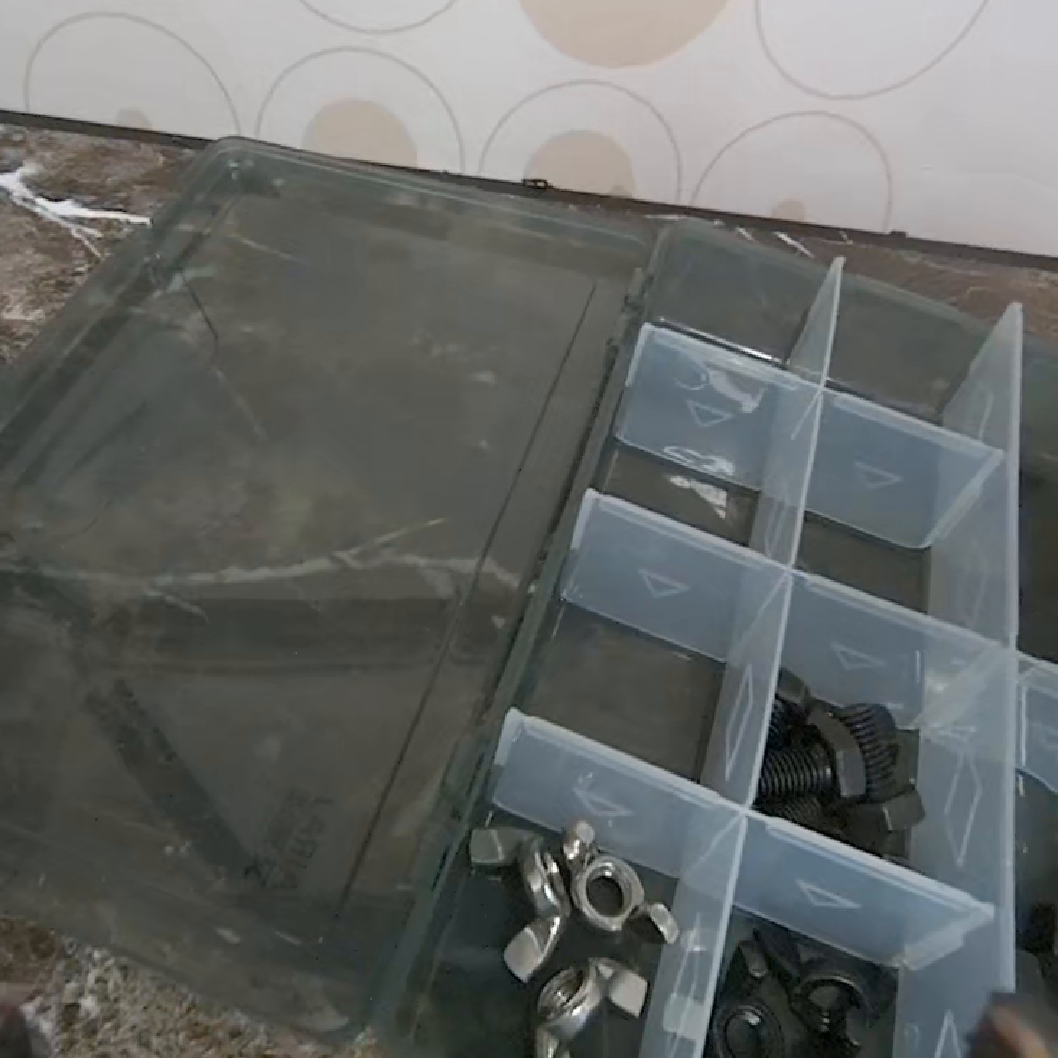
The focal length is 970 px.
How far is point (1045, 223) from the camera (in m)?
0.515
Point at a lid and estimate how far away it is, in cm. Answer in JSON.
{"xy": [124, 690], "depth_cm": 29.7}
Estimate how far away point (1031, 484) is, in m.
0.394
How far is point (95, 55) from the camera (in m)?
0.462
